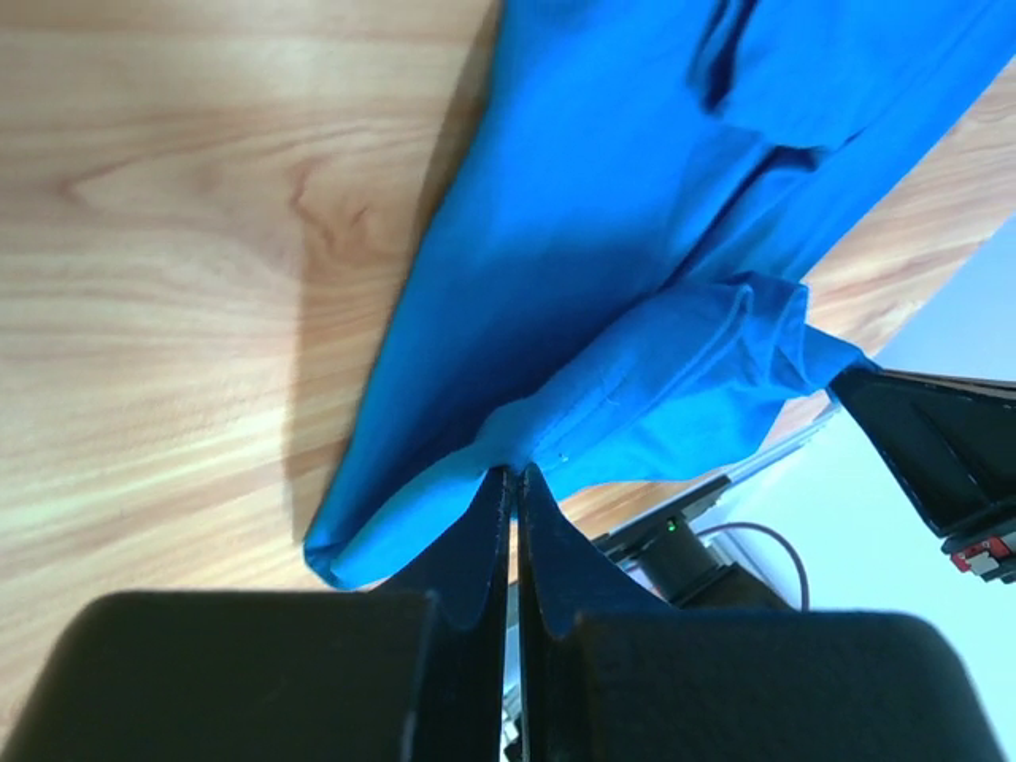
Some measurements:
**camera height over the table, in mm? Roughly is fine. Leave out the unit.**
114

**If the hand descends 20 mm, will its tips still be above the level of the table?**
Yes

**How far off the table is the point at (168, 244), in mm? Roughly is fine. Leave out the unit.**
0

